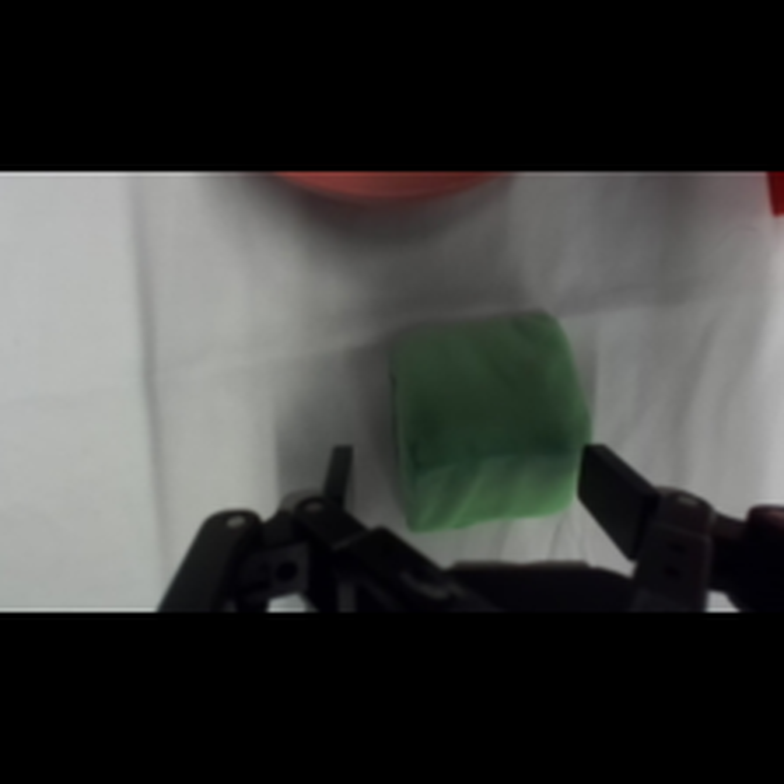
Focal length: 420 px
Determine the physical width of the green triangle seen at <484, 421>. Give it in centimetres. Roughly is fine. Reply in plain English. -> The true width of the green triangle seen at <484, 421> is 8 cm.
Where along the depth axis is the green triangle seen at <484, 421>, counting from the camera, in centimetres? Roughly is fine. Reply in plain English. -> Seen from the camera, the green triangle seen at <484, 421> lies at a depth of 17 cm.
